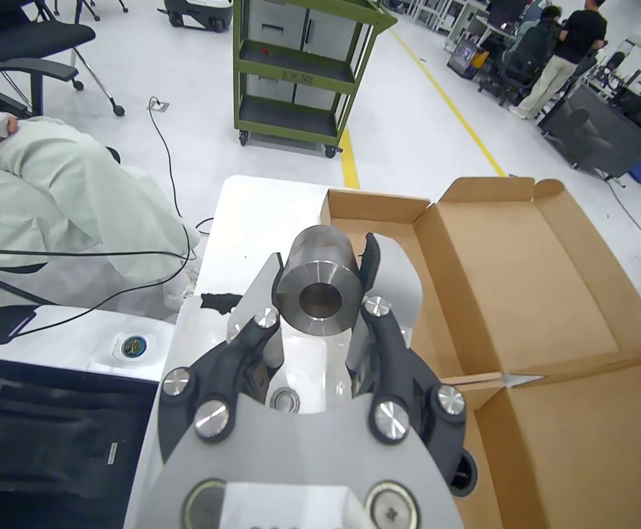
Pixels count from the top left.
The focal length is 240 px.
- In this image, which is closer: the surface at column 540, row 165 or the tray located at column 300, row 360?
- the tray located at column 300, row 360
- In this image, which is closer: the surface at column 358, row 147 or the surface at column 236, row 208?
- the surface at column 236, row 208
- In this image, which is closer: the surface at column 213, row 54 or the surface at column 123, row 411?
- the surface at column 123, row 411
